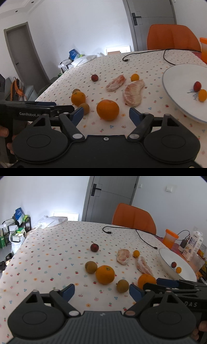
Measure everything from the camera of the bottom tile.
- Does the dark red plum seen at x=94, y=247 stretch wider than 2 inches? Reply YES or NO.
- NO
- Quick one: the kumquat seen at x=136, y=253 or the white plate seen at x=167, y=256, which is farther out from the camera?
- Of the white plate seen at x=167, y=256 and the kumquat seen at x=136, y=253, the one farther from the camera is the white plate.
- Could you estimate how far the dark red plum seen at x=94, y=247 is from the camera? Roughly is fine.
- The picture puts the dark red plum seen at x=94, y=247 at a depth of 11 inches.
